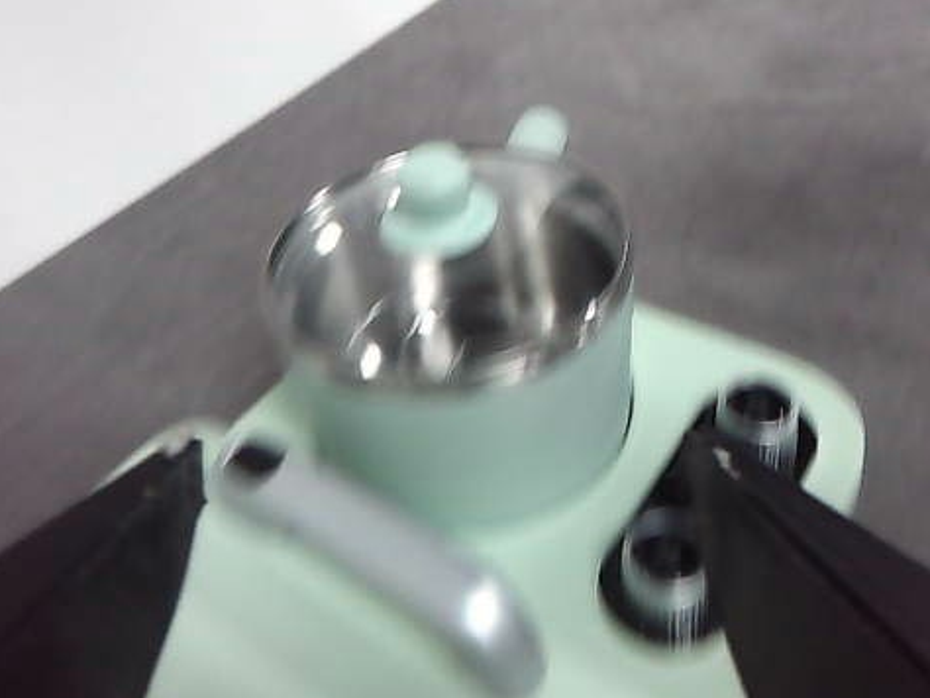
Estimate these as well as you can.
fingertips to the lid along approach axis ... 247 millimetres.
